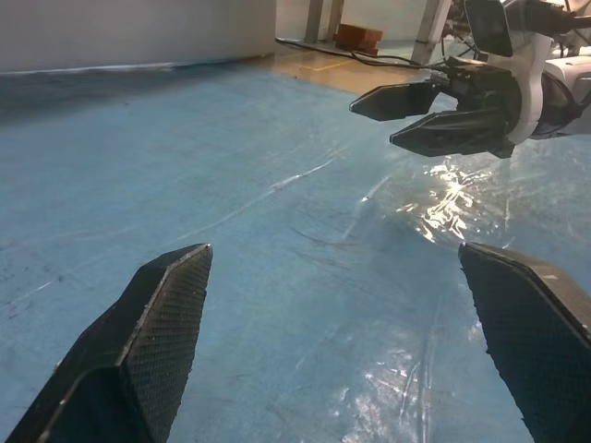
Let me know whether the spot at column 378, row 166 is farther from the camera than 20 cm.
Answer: Yes.
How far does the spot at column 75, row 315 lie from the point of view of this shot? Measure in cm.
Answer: ~17 cm.
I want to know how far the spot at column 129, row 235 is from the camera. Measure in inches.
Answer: ~9 in.
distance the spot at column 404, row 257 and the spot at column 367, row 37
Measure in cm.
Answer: ~97 cm.
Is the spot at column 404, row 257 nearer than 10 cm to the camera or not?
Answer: No.
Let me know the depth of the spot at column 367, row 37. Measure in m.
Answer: ~1.03 m.
